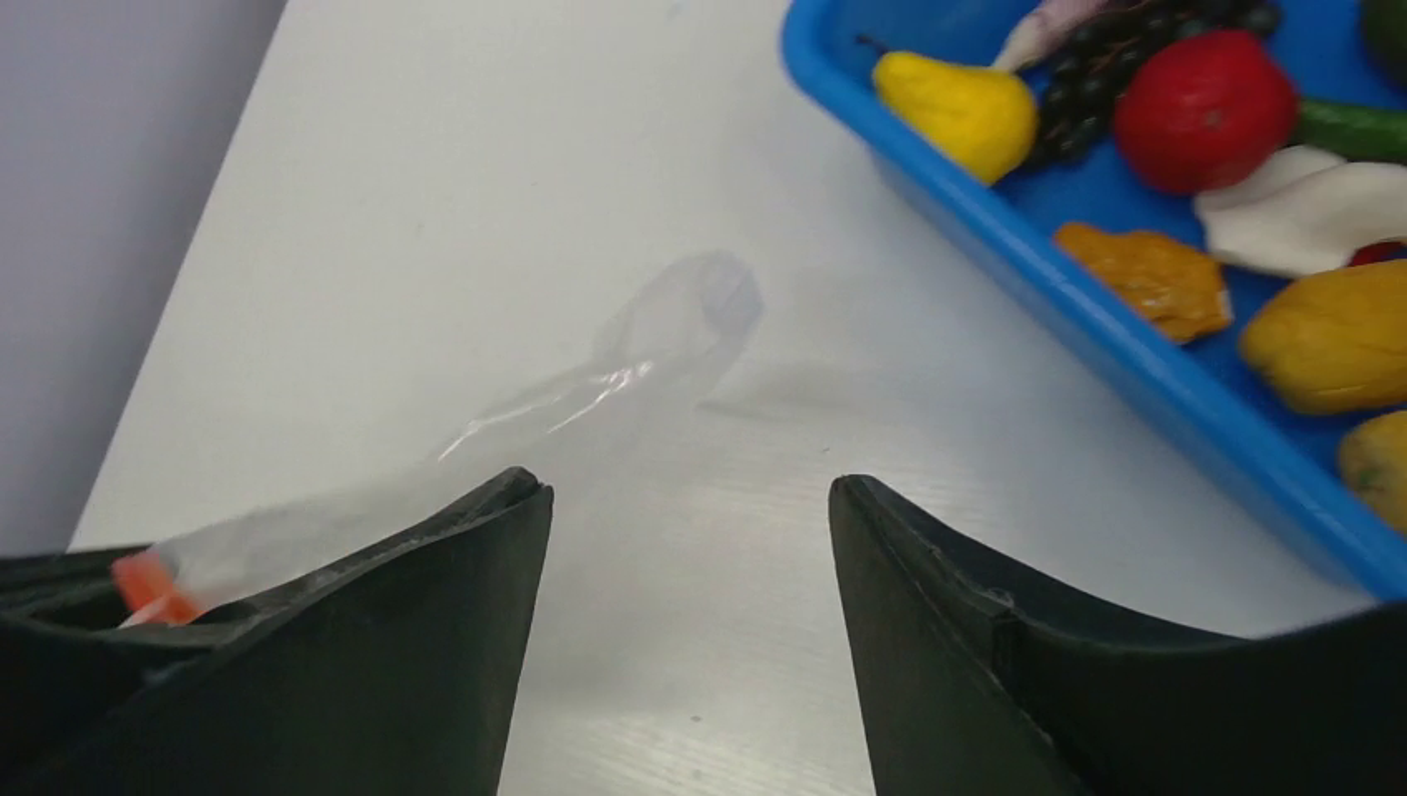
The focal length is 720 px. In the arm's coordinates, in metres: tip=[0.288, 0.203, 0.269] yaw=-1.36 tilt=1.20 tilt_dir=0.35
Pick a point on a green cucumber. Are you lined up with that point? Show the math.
Green cucumber: at (1361, 131)
Going straight down, the gripper lands at: (853, 568)
Offset right in the image ≈ 0.253 m
Offset up in the image ≈ 0.196 m
Image right, in the arm's axes = (cos(yaw), sin(yaw)) = (cos(-1.36), sin(-1.36)) = (0.209, -0.978)
Image up, in the arm's axes = (-sin(yaw), cos(yaw)) = (0.978, 0.209)
Move = offset right × image right + offset up × image up = 0.253 × (0.209, -0.978) + 0.196 × (0.978, 0.209) = (0.245, -0.206) m
New position = tip + move = (0.288, 0.203) + (0.245, -0.206) = (0.533, -0.003) m
Length of the move = √(0.245² + (-0.206)²) = 0.320 m
Lined up (within 0.02 m)? 0.320 ≥ 0.02, so no
